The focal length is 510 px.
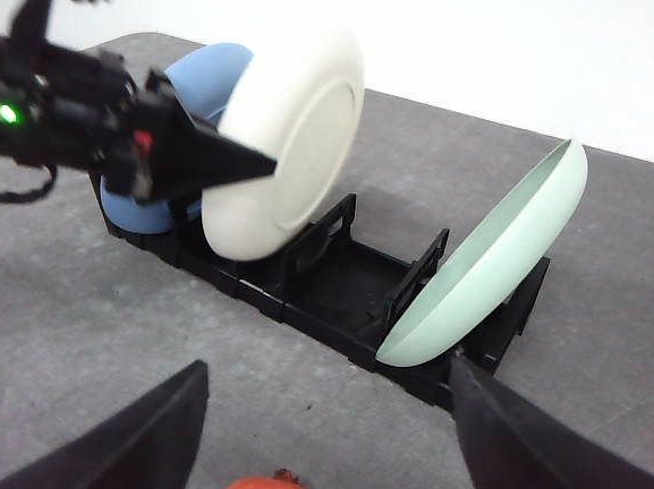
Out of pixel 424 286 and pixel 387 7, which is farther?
pixel 387 7

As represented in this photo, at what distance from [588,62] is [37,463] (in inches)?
27.82

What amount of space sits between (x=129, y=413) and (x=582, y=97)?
0.699m

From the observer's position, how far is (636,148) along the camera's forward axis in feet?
2.130

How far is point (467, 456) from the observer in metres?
0.112

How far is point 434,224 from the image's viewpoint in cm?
55.0

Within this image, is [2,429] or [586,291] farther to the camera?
[586,291]

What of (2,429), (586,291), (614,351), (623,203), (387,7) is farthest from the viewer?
(387,7)

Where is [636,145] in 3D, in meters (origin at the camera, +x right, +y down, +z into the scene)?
(0.388, -0.124, 0.647)

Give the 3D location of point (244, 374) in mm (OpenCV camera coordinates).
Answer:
(-65, 102, 400)

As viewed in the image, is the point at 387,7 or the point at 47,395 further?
the point at 387,7

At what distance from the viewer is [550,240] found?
0.938ft

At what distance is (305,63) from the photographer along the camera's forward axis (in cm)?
31.6

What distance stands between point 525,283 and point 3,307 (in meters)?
0.436

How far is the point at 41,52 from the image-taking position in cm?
26.7

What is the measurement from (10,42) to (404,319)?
29.8 cm

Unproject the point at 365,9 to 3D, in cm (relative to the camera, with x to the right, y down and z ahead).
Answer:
(5.6, -34.0, 75.0)

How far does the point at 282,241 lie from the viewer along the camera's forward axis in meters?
0.406

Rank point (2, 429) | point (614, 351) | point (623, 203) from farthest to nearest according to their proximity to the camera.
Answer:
point (623, 203)
point (614, 351)
point (2, 429)

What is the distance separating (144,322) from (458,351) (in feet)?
0.867

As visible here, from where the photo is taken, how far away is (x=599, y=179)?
613 mm

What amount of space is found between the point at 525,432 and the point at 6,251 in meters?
0.550

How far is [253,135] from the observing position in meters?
0.313
